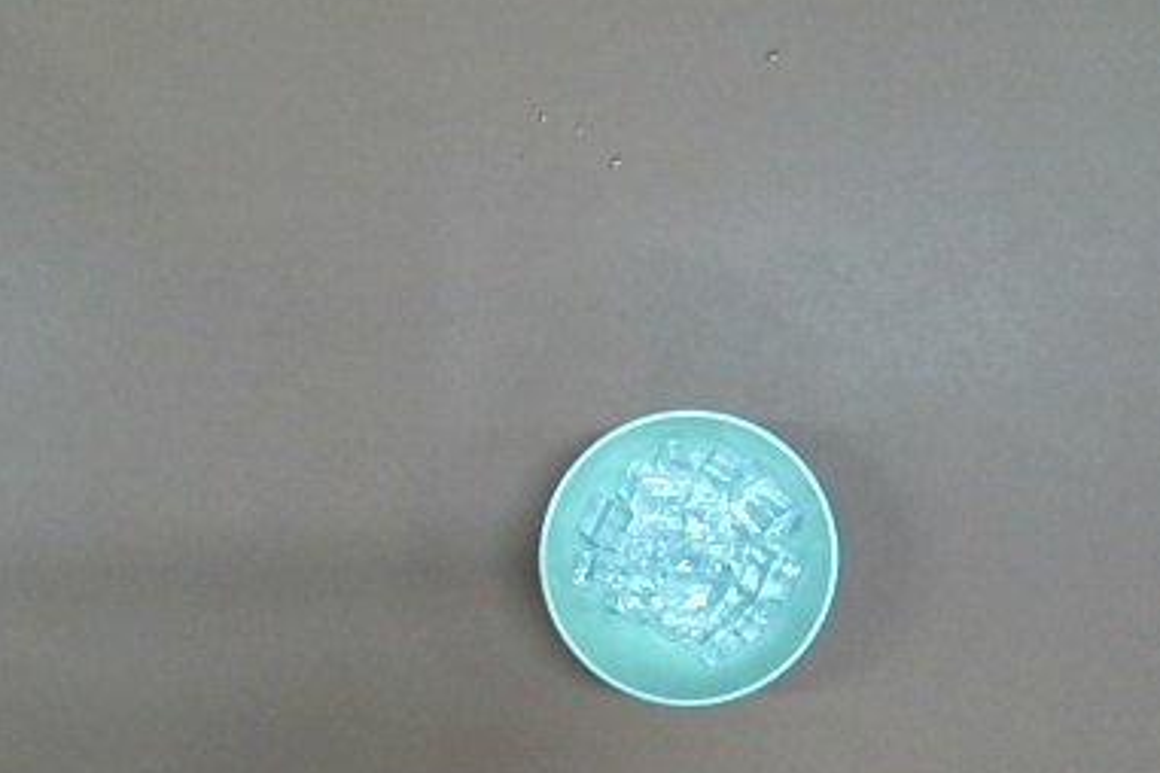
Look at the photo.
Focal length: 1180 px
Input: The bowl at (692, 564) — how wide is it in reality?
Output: around 13.8 centimetres
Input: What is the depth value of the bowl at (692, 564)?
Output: around 56.1 centimetres
